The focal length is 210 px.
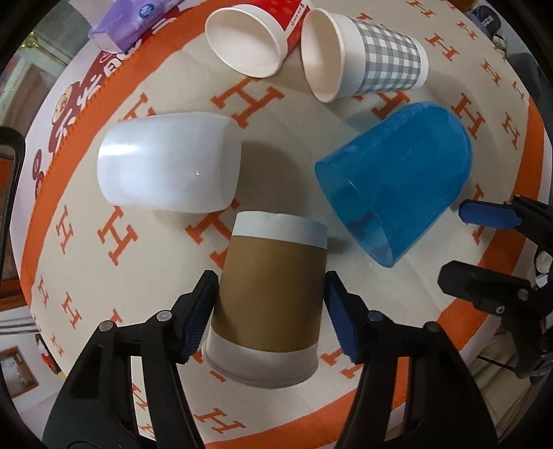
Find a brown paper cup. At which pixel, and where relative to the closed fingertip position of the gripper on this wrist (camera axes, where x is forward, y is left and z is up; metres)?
[270, 296], offset (-0.039, 0.000, -0.001)

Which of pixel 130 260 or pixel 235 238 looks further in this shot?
pixel 130 260

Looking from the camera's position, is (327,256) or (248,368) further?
(327,256)

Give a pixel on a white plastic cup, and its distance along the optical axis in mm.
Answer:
[169,162], 107 mm

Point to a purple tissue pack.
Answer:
[135,17]

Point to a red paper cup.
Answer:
(252,35)

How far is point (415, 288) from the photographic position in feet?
0.462

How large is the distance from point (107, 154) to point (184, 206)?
6.7 centimetres

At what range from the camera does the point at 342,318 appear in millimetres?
85

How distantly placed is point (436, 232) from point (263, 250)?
15.0 cm

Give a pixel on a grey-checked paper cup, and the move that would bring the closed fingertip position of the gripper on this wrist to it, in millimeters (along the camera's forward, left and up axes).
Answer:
(363, 55), offset (-40, -55, 132)

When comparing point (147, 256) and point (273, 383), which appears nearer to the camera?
point (273, 383)

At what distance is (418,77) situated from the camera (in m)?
0.106

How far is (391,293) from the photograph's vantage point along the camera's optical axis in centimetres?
14.3

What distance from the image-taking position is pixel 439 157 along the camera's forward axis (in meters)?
0.088

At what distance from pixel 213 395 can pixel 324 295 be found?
17.1 centimetres

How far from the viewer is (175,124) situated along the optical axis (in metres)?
0.108

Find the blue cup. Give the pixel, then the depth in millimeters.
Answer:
(397, 172), 87 millimeters

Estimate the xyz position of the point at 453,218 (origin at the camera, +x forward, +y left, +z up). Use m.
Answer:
(0.139, -0.163, 0.000)

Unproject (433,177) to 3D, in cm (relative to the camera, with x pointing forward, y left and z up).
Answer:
(8.9, -8.8, 2.2)

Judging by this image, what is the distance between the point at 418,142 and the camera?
88 mm

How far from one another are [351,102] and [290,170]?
0.267 feet

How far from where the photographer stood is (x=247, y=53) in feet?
0.451
